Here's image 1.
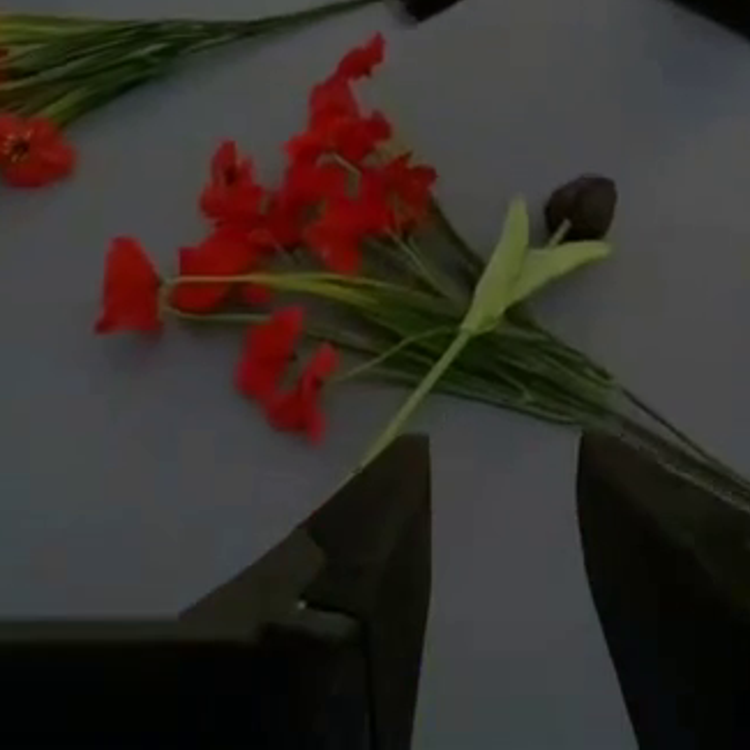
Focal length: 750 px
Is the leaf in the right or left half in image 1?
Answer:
right
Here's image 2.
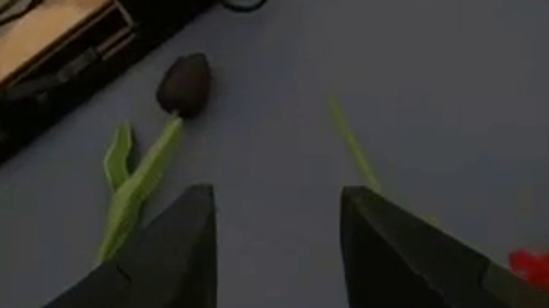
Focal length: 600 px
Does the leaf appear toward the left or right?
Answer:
left
